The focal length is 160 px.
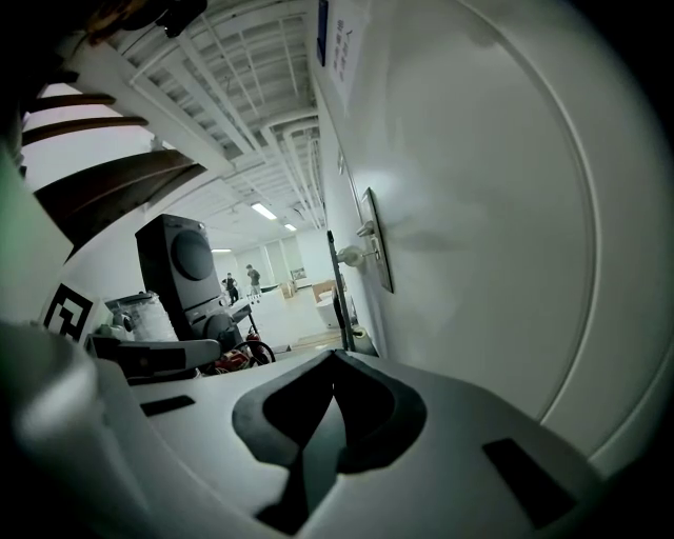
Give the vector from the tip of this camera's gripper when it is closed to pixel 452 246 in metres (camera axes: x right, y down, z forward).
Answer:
(0.172, -0.091, 0.085)

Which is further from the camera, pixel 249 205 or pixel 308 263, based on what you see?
pixel 308 263

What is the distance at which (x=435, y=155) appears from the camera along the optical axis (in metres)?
0.163

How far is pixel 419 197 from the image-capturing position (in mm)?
231

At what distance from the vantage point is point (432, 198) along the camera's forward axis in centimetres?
20.2

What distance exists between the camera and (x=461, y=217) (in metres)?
0.161

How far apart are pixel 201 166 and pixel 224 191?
2.651ft

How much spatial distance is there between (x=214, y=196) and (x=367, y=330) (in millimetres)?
3089

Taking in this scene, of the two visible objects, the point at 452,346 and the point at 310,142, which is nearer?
the point at 452,346

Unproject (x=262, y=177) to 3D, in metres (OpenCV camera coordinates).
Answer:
(-1.189, -1.605, 2.277)

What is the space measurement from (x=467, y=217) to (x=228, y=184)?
3.067 m

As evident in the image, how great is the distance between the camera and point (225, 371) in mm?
886

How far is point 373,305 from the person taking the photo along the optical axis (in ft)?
3.220

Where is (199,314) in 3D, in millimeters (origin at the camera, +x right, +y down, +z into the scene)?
(-1149, 344, 1097)

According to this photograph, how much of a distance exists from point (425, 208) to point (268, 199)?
361.6 centimetres

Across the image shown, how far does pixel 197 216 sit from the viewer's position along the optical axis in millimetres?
2533

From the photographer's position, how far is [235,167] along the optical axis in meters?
1.535

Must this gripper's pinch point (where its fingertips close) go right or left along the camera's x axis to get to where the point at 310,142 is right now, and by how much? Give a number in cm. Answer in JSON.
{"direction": "left", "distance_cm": 24.2}

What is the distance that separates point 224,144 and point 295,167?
36.30 inches

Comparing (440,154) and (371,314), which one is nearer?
(440,154)

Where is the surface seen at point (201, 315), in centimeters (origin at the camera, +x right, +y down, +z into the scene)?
(-114.7, 35.8, 111.9)

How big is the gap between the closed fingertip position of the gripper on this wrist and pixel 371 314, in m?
1.063

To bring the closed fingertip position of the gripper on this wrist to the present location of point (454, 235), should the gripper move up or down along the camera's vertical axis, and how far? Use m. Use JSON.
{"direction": "up", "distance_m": 0.105}

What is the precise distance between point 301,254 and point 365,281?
5.008m

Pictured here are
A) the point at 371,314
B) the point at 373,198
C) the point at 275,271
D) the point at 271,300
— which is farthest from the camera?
the point at 275,271

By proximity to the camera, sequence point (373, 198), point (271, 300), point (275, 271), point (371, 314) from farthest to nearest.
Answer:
point (275, 271), point (271, 300), point (371, 314), point (373, 198)

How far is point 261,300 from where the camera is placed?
416.2cm
